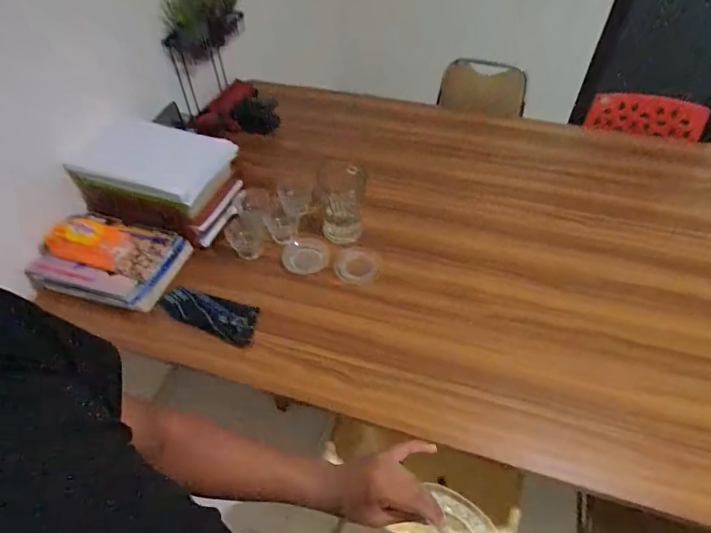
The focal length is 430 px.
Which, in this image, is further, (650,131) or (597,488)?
(650,131)

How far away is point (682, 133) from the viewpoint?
1.654 m

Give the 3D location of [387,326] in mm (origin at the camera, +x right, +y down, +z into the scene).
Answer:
(76, 142, 1029)

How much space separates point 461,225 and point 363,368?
2.091 ft

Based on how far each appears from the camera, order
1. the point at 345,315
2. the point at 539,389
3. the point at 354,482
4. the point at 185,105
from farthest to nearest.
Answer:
the point at 185,105
the point at 345,315
the point at 539,389
the point at 354,482

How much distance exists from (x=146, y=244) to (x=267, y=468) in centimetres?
82.6

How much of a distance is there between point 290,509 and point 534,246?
1233 millimetres

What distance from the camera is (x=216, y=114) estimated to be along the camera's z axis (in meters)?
1.733

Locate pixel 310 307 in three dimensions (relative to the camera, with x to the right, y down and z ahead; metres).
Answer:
(-0.112, 0.102, 1.078)

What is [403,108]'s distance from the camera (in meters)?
1.820

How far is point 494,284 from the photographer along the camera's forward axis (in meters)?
1.161

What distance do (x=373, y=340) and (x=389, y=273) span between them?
21.2 centimetres

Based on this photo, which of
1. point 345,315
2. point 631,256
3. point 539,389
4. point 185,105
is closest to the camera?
point 539,389

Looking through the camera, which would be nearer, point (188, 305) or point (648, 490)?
point (648, 490)

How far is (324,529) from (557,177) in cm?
150.4

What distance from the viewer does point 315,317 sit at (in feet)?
3.453

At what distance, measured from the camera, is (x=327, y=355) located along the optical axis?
97.6 cm

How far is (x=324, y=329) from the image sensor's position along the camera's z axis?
40.49 inches

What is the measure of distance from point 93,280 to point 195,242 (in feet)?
0.850

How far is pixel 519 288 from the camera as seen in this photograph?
3.747ft

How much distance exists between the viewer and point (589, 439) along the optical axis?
0.854 metres

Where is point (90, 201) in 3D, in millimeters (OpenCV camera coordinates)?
(-726, -177, 1188)
